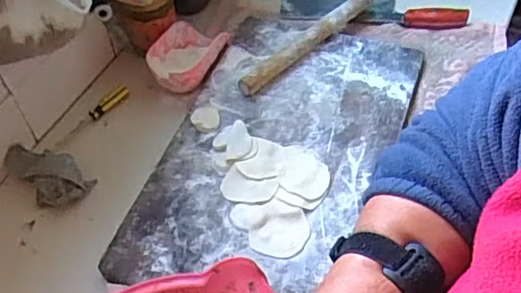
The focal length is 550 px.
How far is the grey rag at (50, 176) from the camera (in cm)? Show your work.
Edges: (16, 144), (75, 203)
Physical size ~ 11.1 cm
Size in pixels = sqrt((75 - 16)**2 + (203 - 144)**2) = 83 px
Depth = focal length * physical size / size in pixels = 550 * 11.1 / 83 = 73.6 cm
